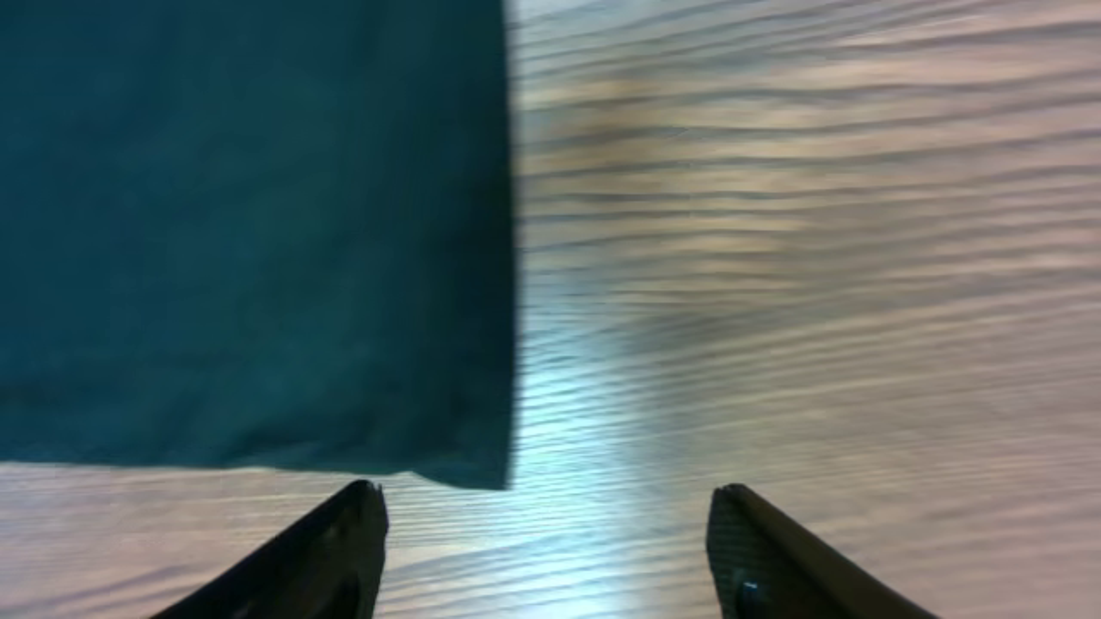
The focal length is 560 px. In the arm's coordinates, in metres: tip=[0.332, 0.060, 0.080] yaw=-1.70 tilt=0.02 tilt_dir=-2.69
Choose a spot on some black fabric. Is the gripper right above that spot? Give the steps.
Black fabric: pixel (258, 191)
Spot straight below the gripper: (544, 298)
Error right in the picture ≈ -0.083 m
Error up in the picture ≈ 0.033 m
Picture right, in the arm's axes = (cos(yaw), sin(yaw)) = (cos(-1.70), sin(-1.70)) = (-0.129, -0.992)
Picture up, in the arm's axes = (-sin(yaw), cos(yaw)) = (0.992, -0.129)
Move = error right × picture right + error up × picture up = -0.083 × (-0.129, -0.992) + 0.033 × (0.992, -0.129) = (0.043, 0.078) m
Goal = tip + move = (0.332, 0.060) + (0.043, 0.078) = (0.375, 0.138) m
Length of the move = √(0.043² + 0.078²) = 0.089 m
Lined up (within 0.02 m)? 0.089 ≥ 0.02, so no
